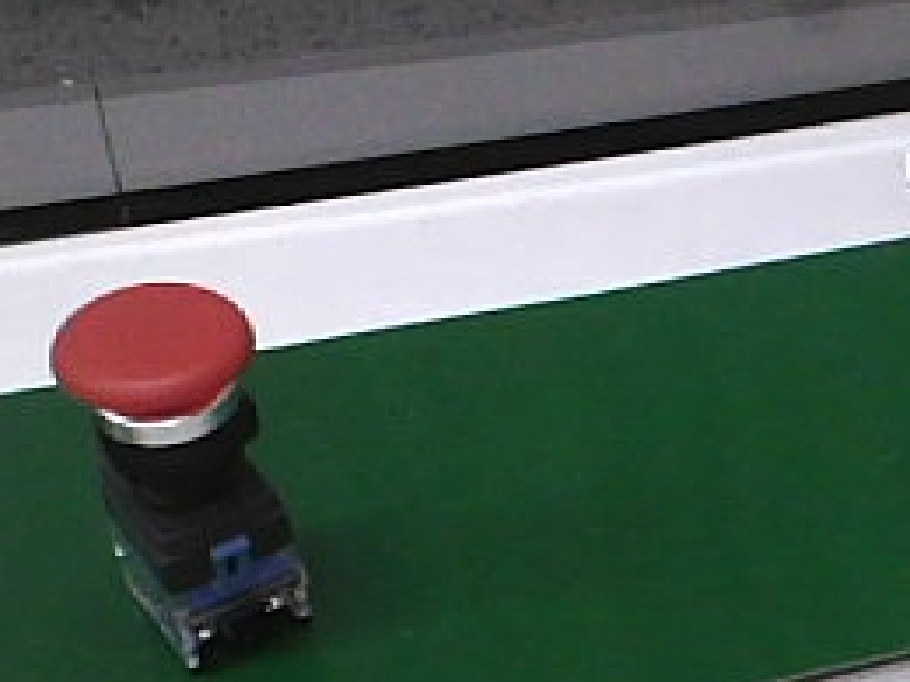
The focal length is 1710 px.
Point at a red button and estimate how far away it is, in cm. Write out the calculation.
Location: (155, 351)
Edges: (54, 351), (253, 351)
Size in the image = 253 - 54 = 199 px
Physical size ≈ 3.6 cm
Depth = focal length · physical size / size in the image = 1710 · 3.6 / 199 = 30.9 cm
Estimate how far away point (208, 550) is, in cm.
34.6
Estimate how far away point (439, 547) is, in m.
0.395
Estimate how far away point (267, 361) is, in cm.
44.3
